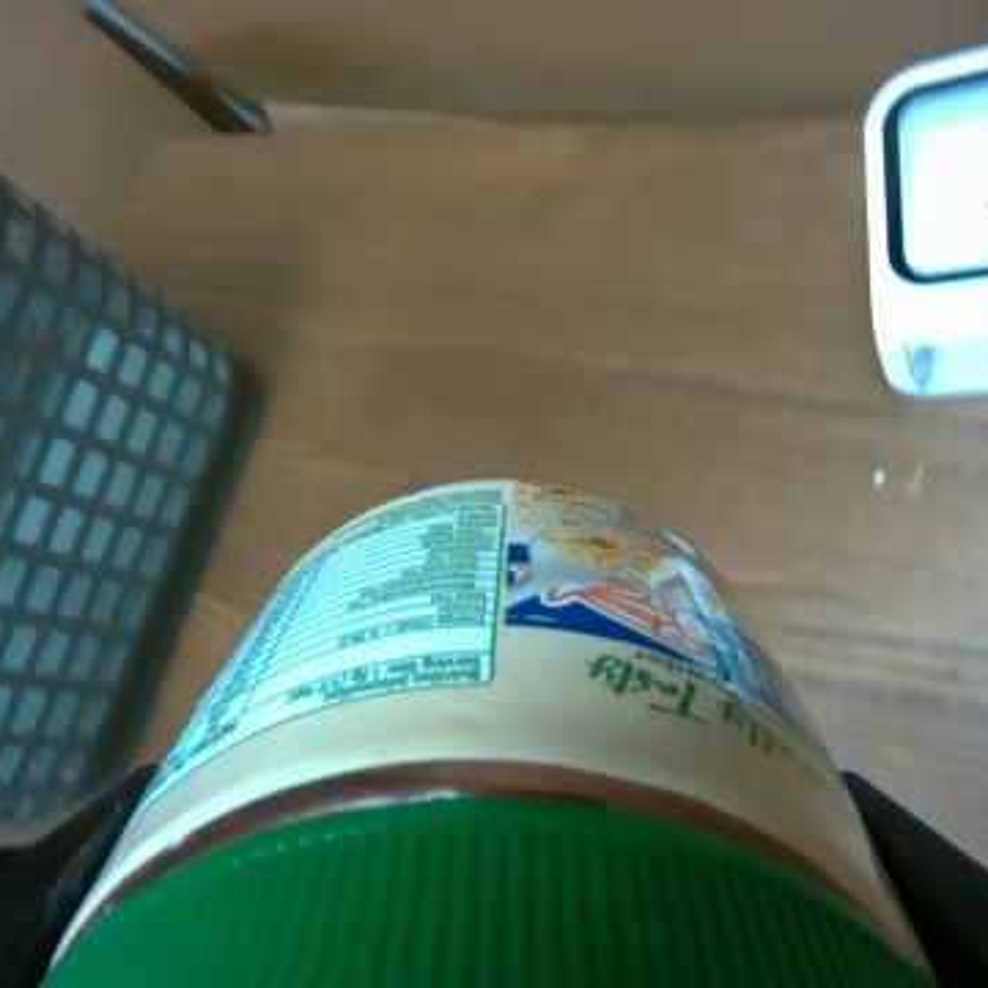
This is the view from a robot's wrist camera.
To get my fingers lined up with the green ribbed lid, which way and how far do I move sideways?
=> Left 0.3 centimeters
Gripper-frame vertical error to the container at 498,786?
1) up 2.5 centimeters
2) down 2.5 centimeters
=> 1
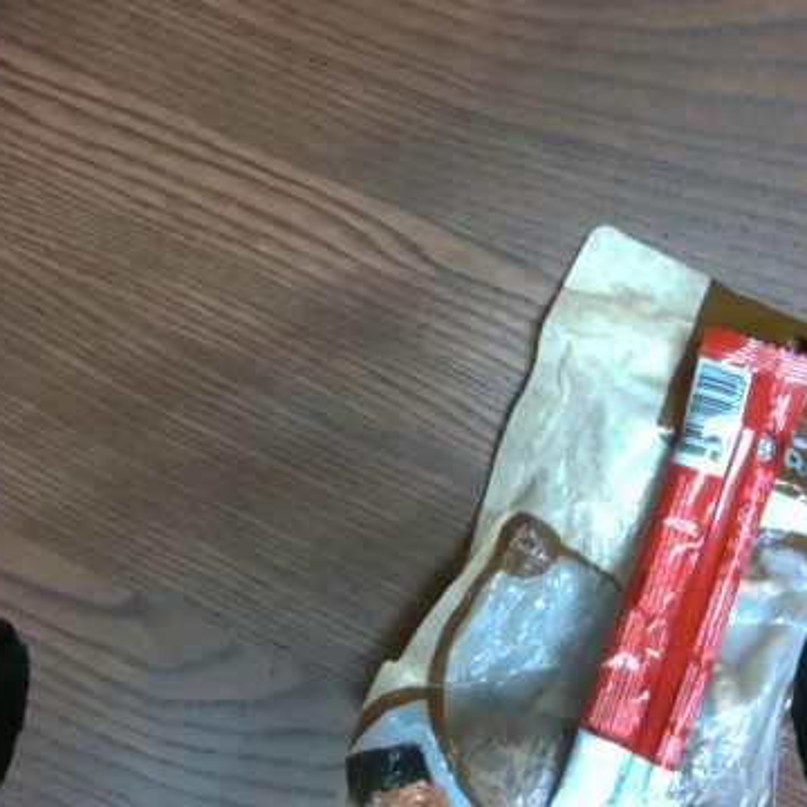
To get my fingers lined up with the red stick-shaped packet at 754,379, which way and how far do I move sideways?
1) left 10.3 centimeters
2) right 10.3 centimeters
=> 2
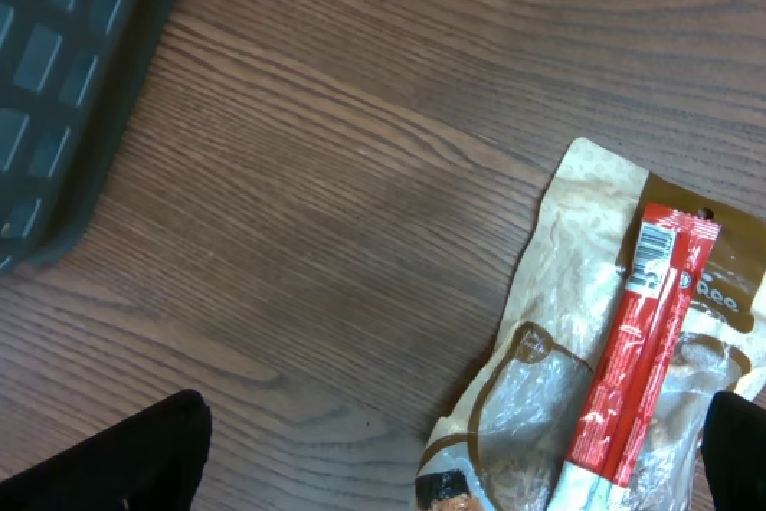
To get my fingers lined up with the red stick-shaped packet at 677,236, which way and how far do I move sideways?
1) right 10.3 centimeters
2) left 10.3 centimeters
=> 1
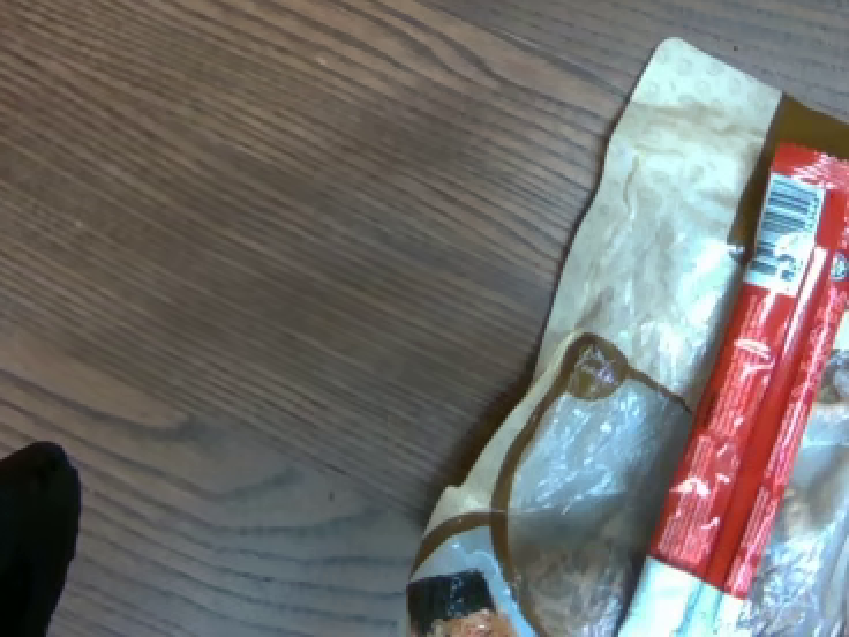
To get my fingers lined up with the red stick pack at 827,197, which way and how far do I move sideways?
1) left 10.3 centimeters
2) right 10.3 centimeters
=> 2
